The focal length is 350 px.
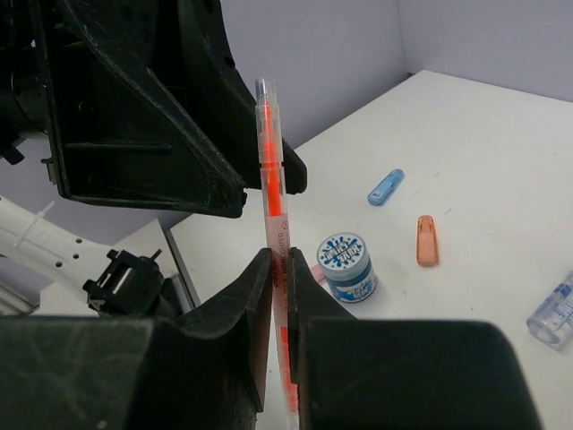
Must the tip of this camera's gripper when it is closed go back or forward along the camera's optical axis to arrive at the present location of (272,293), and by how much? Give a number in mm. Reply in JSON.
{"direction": "back", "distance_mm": 35}

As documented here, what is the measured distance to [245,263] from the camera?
0.574m

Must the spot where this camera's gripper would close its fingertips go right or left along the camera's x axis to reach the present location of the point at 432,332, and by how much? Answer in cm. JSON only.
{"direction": "right", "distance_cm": 1.9}

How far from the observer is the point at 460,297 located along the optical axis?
0.414 metres

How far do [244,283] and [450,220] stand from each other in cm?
46.3

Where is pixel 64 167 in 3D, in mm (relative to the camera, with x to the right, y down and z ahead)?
(-97, -19, 147)

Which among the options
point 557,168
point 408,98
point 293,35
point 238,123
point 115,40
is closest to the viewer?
point 115,40

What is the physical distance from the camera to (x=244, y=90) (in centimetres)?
17.9

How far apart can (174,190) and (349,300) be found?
35.2 centimetres

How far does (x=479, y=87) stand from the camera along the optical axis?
71.4cm

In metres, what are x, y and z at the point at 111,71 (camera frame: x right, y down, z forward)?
(-0.068, -0.053, 0.130)

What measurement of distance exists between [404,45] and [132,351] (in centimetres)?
96.7

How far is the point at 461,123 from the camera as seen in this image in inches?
25.57

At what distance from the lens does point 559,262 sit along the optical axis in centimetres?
40.4

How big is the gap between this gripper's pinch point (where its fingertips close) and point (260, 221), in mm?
493

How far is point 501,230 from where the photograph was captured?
459 millimetres

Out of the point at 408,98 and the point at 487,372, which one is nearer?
the point at 487,372

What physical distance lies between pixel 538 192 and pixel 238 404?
0.548 meters

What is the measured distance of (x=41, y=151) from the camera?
610 mm

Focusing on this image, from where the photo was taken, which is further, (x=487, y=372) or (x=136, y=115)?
(x=136, y=115)

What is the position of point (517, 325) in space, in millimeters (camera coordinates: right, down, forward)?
(238, 121, 372)

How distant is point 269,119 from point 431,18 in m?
0.769

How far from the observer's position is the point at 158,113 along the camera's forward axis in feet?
0.447

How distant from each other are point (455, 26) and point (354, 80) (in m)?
0.234

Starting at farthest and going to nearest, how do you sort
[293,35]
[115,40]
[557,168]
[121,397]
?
[293,35]
[557,168]
[115,40]
[121,397]

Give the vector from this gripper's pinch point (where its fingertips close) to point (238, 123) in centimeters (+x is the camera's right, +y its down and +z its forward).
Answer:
(-2.2, -6.3, 2.4)

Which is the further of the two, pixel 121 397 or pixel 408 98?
pixel 408 98
